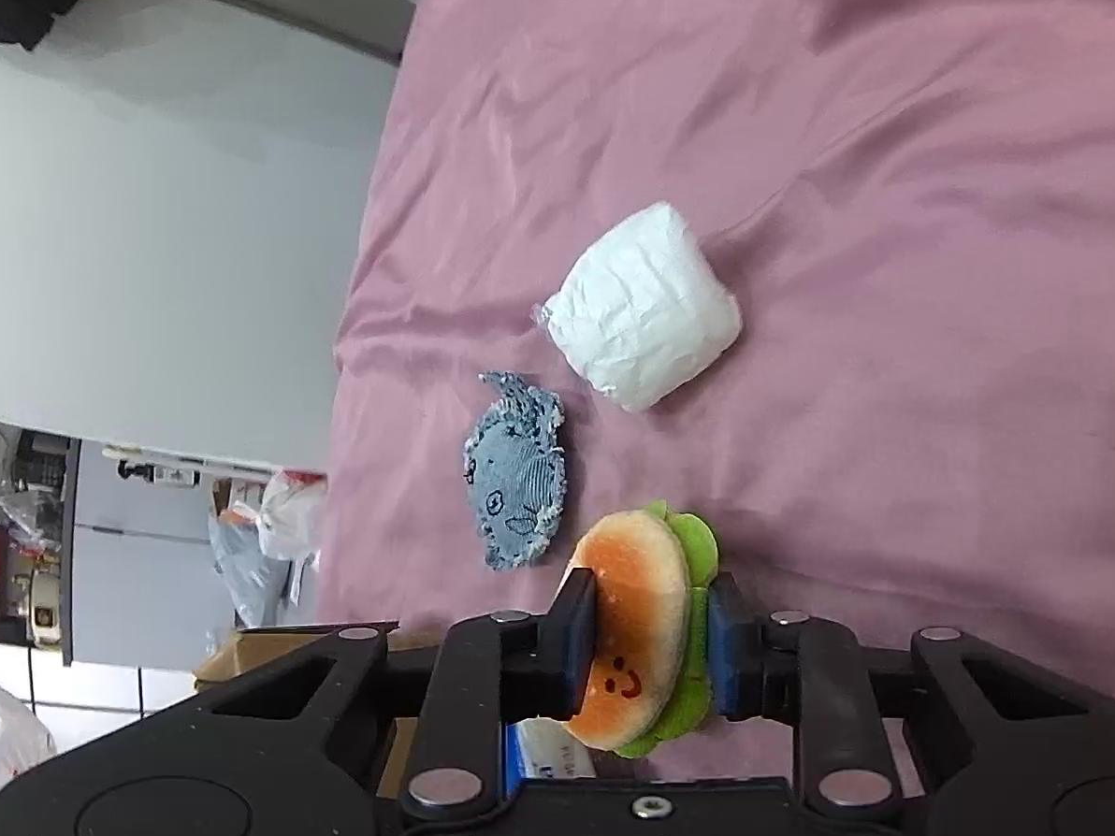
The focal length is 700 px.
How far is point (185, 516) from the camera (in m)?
1.985
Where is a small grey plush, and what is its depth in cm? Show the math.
Location: (511, 457)
Endpoints: (515, 375), (515, 566)
Size in pixels = 566 - 375 = 191 px
Physical size ≈ 6.4 cm
Depth = focal length × physical size / size in pixels = 700 × 6.4 / 191 = 23.5 cm
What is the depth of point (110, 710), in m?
2.030
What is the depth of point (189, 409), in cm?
107.6
